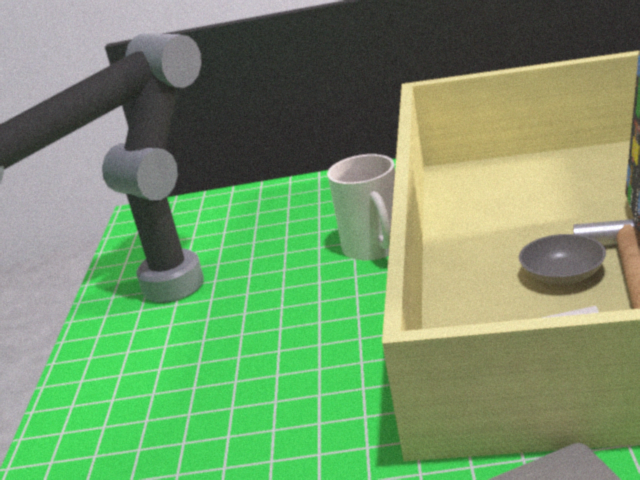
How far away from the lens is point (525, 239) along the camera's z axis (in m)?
1.073

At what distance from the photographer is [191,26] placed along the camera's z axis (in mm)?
3195

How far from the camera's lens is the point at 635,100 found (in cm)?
103.6

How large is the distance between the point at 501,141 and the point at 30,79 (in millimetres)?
2223

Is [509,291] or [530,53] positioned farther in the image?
[530,53]

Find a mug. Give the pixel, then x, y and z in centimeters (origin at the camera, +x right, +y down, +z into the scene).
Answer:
[363, 204], at (4.9, -4.0, 106.8)

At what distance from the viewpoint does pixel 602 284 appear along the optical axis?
964 millimetres

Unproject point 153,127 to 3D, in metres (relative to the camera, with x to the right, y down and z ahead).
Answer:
(-0.183, -0.124, 1.040)

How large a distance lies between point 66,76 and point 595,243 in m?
2.481

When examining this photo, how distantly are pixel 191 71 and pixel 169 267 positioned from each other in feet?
0.739

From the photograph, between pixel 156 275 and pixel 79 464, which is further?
pixel 156 275

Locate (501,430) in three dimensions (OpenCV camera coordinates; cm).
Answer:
(14.7, 15.4, 76.5)

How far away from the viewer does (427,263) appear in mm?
1065

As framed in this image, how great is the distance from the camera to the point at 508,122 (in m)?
1.255

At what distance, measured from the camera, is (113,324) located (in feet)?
3.541

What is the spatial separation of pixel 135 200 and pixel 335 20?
56.8 centimetres

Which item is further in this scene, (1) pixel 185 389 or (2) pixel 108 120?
(2) pixel 108 120

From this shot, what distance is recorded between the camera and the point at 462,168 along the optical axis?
50.03 inches
